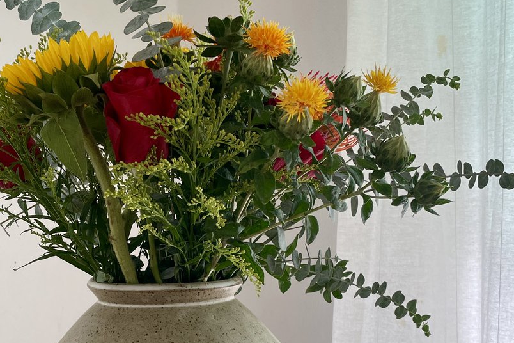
the thick green stem seen at column 109, row 203 range from camera - 0.929 metres.
the point at column 219, row 31 camera distance - 0.890 metres.
camera depth of the vase rim seen at column 166, row 292 - 0.956 metres.
true distance the vase rim seen at column 166, row 292 to the thick green stem seen at column 109, row 203 - 0.091 metres.
estimated depth of the point at column 251, row 43 - 0.877 metres.
depth to the green leafy branch seen at column 337, row 282 - 0.932 metres.
the point at column 129, row 290 distance from viewpoint - 0.959 metres.
